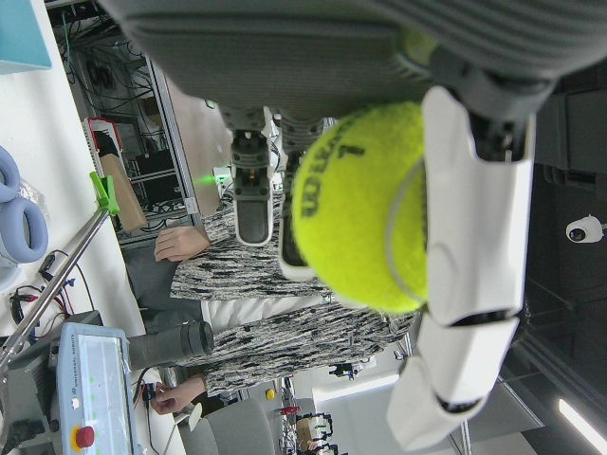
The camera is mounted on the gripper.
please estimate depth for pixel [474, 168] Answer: 7.1 cm
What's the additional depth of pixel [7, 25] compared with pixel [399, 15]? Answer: 67.4 cm
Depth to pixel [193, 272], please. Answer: 128.0 cm
